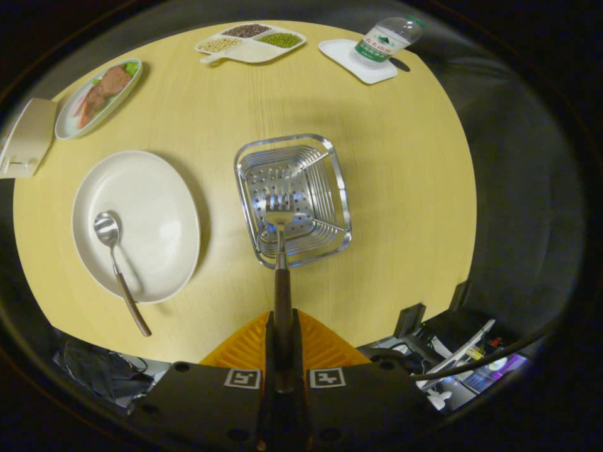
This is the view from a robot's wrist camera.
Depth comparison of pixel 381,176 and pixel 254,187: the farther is pixel 381,176.
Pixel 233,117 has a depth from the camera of 224 mm.
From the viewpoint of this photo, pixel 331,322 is 279 mm away.
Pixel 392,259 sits 287 mm from the camera.
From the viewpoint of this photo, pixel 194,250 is 209 mm away.
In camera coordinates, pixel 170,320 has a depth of 229 mm.
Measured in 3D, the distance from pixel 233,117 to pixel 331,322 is 363 mm.
